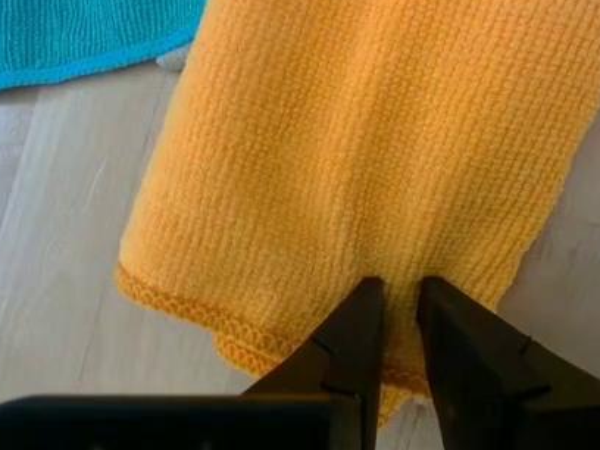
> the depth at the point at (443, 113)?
3.8in
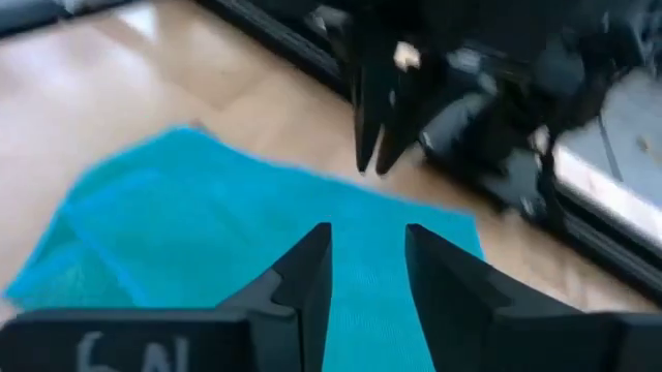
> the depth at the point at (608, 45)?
8.9in
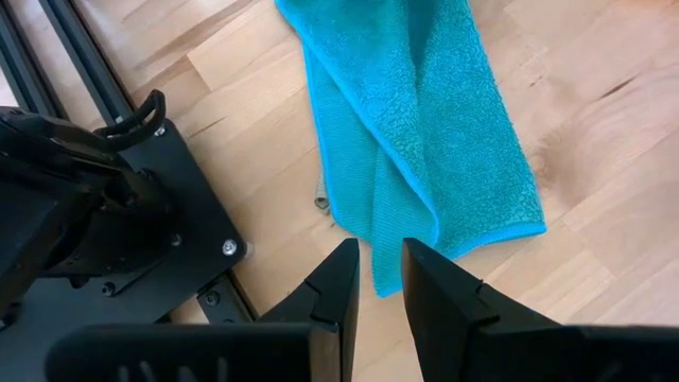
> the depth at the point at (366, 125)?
9.5in
